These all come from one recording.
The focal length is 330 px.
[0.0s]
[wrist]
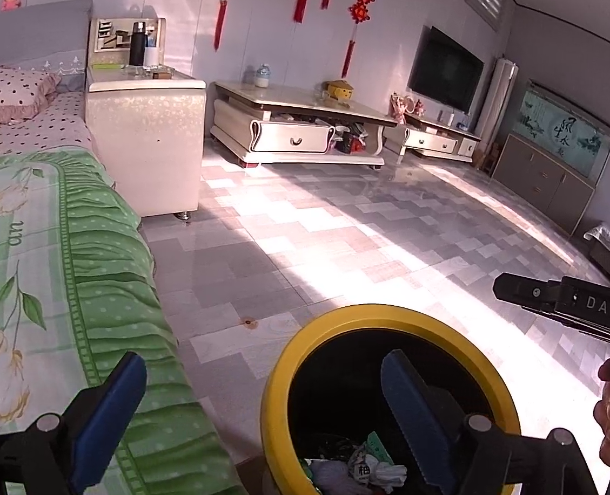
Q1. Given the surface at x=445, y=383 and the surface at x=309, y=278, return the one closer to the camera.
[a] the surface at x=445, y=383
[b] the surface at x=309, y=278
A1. a

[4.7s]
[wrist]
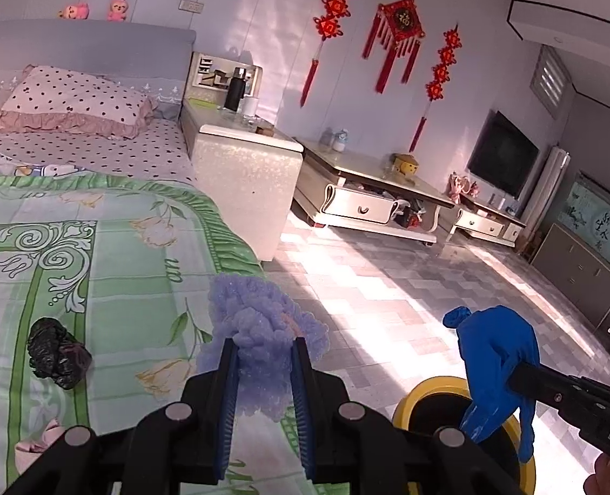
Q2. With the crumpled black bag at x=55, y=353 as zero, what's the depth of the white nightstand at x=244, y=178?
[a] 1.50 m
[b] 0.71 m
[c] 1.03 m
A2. c

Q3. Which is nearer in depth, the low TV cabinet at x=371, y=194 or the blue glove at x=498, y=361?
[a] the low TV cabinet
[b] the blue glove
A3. b

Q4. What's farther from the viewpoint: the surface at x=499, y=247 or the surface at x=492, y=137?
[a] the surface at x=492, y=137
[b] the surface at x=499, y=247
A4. b

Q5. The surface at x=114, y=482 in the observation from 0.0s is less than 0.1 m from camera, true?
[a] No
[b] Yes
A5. a

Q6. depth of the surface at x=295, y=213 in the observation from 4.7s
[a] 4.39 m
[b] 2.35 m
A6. b

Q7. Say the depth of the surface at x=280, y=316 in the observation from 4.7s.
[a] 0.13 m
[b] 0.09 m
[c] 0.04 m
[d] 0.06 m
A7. a

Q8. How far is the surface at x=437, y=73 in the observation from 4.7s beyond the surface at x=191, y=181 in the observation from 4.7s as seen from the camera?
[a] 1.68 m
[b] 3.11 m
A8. a

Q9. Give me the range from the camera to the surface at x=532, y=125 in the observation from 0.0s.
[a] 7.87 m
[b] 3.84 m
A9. b

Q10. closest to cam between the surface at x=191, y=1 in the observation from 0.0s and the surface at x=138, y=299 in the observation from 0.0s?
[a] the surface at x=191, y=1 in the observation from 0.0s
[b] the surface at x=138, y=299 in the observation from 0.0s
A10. b

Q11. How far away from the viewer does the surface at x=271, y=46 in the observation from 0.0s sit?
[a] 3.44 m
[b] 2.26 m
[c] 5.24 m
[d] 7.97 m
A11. b

